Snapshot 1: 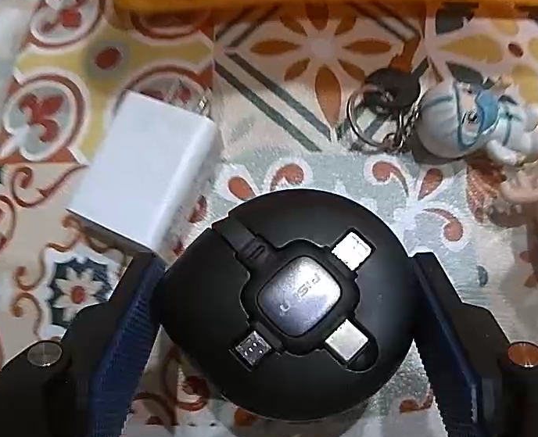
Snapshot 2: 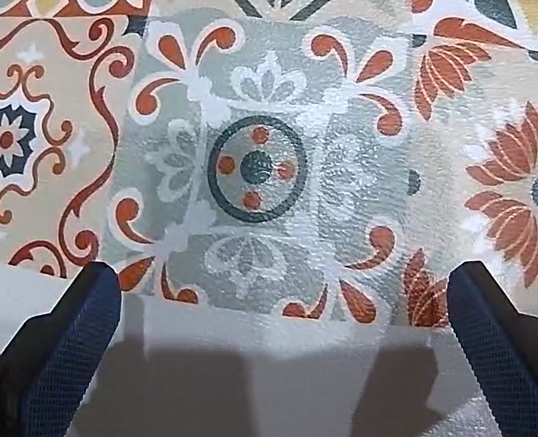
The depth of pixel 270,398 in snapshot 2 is 137 millimetres.
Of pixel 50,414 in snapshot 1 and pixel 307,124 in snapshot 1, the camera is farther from pixel 307,124 in snapshot 1.
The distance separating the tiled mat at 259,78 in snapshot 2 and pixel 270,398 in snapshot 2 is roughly 99 millimetres.
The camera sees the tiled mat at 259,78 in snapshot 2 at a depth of 149 millimetres.
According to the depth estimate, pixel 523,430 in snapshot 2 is 75 millimetres from the camera.
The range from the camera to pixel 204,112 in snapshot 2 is 149 millimetres.
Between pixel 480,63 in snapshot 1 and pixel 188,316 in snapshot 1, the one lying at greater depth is pixel 480,63 in snapshot 1.
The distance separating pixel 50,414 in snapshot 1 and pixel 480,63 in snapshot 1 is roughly 202 millimetres.
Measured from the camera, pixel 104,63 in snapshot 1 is 190 millimetres away.
